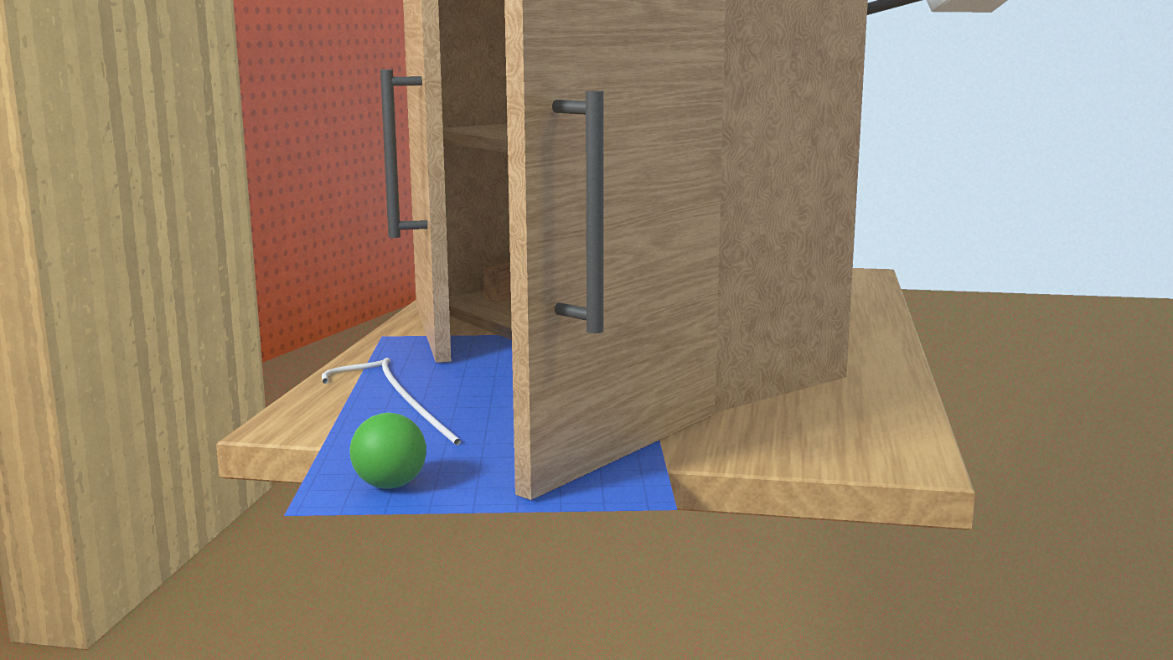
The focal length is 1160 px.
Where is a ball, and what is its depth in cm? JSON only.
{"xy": [388, 451], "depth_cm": 74.6}
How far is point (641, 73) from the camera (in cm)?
76.5
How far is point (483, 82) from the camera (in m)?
1.233
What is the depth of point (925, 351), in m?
4.365
